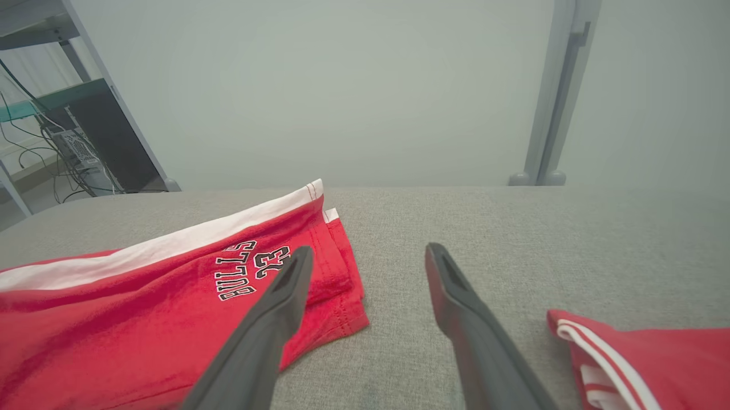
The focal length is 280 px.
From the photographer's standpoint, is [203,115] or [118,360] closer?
[118,360]

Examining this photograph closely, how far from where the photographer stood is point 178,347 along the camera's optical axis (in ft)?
0.600

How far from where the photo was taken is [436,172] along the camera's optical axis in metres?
0.653

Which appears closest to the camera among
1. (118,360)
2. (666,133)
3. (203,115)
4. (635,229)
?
(118,360)

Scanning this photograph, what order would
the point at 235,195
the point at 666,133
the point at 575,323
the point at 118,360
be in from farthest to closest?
the point at 666,133, the point at 235,195, the point at 118,360, the point at 575,323

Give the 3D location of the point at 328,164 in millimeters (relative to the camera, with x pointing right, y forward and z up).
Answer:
(-89, 703, 161)

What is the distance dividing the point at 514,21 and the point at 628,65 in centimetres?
20.8

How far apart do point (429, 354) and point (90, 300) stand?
0.251 metres

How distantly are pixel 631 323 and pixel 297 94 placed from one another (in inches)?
25.42

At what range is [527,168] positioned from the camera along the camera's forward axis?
0.605 m

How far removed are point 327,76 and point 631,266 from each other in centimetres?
57.5

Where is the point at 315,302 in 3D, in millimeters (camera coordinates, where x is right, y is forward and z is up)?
(-35, 205, -54)

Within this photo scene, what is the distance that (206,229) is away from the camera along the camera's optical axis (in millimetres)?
253

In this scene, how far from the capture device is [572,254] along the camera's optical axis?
22.7 cm

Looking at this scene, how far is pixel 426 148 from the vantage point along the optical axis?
24.55 inches

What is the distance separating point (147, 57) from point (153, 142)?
0.224 meters

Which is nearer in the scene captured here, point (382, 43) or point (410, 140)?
point (382, 43)

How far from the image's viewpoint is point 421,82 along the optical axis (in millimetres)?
544

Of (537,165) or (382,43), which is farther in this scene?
(537,165)

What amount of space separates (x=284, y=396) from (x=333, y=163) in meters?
0.595

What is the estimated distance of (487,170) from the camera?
0.625 metres

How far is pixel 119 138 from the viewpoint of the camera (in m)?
1.238

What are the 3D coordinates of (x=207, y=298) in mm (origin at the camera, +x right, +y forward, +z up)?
(-121, 216, -54)
